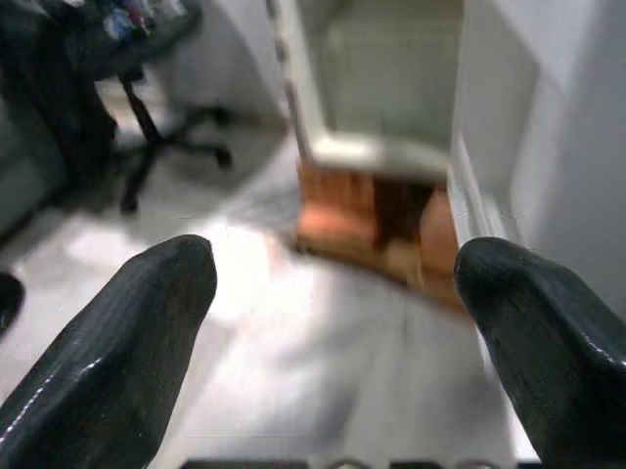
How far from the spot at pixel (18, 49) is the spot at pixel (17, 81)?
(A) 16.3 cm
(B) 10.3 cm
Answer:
(B)
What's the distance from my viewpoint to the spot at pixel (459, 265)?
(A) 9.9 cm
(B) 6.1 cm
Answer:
(A)
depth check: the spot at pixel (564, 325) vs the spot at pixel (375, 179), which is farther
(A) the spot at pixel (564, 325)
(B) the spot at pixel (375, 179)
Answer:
(B)
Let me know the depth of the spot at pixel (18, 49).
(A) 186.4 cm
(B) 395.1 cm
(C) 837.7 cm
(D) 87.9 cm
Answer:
(D)
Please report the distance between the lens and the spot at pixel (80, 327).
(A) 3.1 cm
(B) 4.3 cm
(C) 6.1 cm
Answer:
(C)
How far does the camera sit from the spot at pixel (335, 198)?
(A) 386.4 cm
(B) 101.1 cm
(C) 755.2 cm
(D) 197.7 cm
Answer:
(B)
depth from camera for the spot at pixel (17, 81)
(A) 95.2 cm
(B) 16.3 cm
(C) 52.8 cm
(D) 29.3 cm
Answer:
(A)
